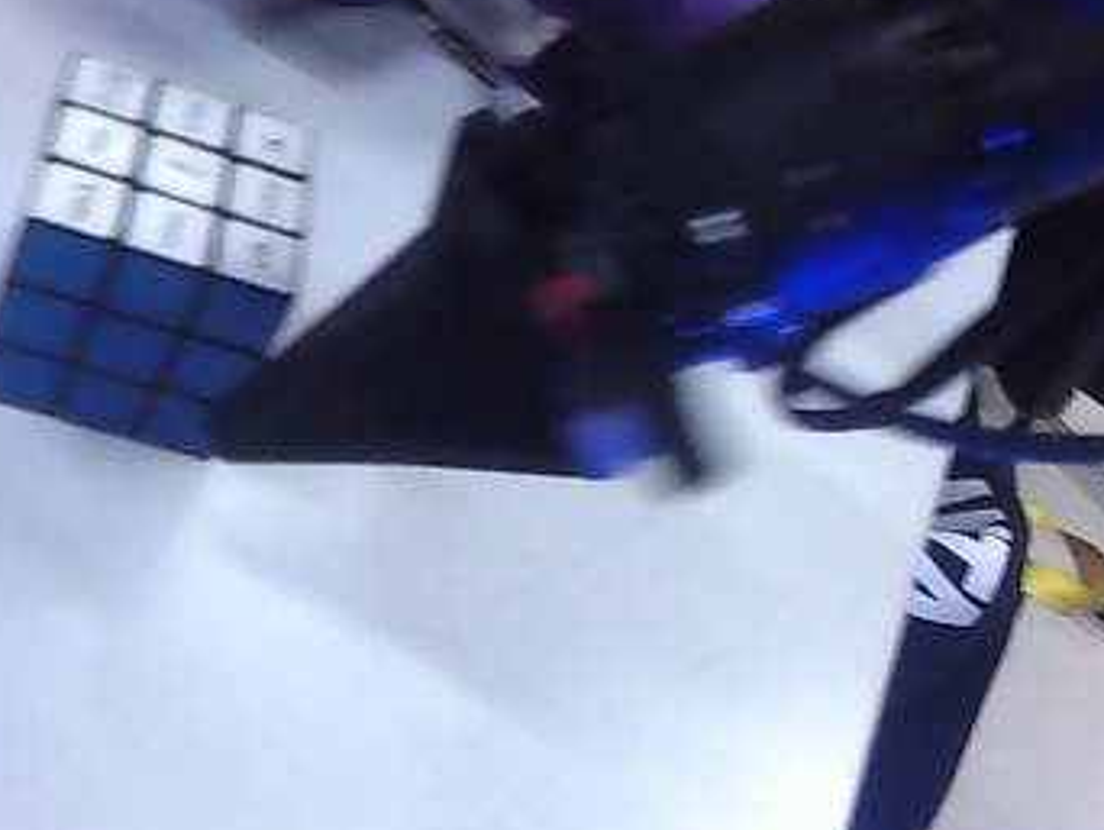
In the real world, the longest dimension of the cube located at [153, 263] is about 3.0 in.
The cube located at [153, 263] is approximately 2.1 in in width.
The photo places the cube located at [153, 263] at a depth of 11.4 in.
